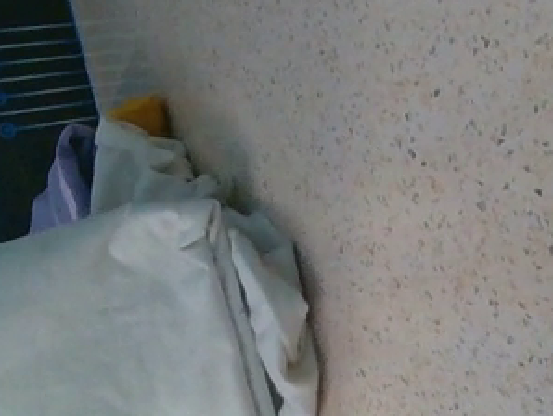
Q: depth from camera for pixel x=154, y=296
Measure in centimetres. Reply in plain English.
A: 41.2 cm from the camera.
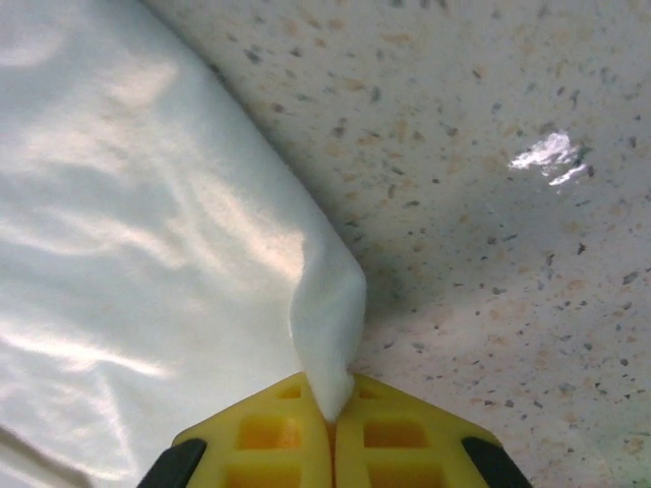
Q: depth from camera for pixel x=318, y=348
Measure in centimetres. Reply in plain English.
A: 9.1 cm from the camera.
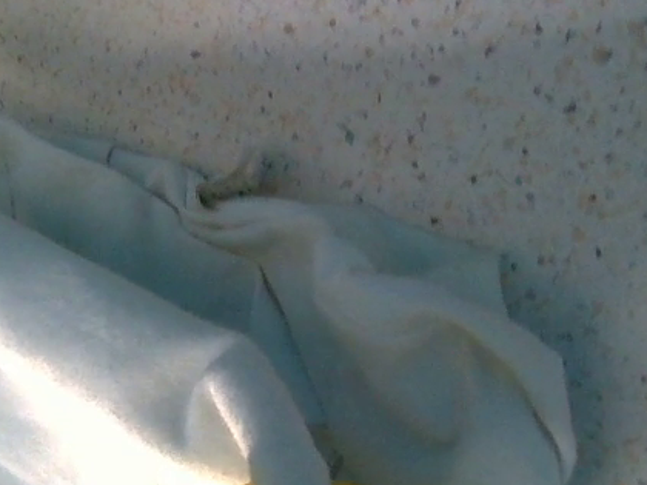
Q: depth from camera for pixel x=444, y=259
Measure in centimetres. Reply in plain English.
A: 15.7 cm from the camera.
